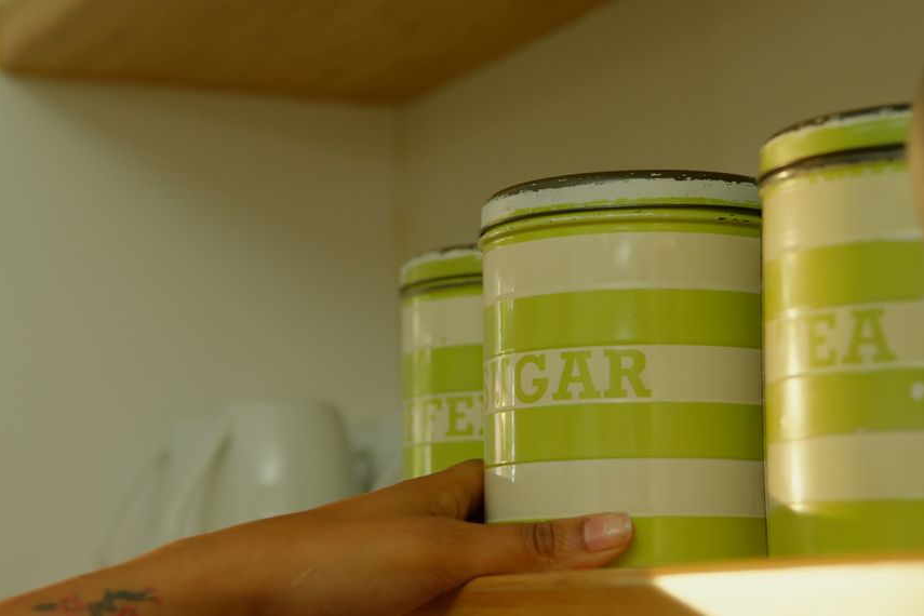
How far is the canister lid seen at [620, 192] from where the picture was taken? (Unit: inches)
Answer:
Approx. 36 in.
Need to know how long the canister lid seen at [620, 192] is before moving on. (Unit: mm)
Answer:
Approx. 108 mm.
